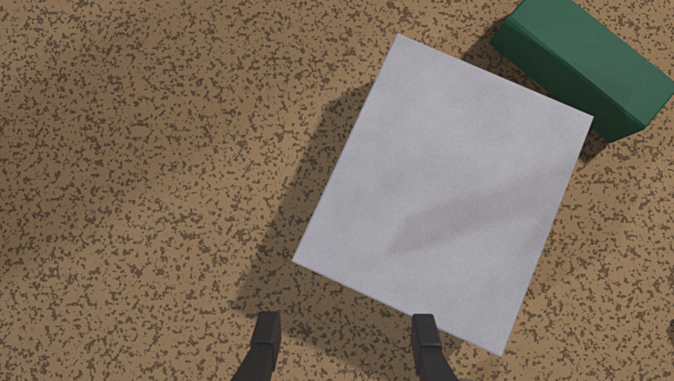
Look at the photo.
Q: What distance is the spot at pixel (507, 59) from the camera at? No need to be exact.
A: ~29cm
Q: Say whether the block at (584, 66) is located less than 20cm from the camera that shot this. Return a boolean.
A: false
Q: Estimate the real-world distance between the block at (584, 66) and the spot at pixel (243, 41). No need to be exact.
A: ~20cm
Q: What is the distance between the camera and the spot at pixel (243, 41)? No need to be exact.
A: ~29cm
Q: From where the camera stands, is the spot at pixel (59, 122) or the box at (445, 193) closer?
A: the box at (445, 193)
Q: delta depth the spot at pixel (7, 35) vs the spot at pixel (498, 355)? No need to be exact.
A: ~8cm
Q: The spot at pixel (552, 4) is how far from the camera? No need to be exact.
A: ~26cm
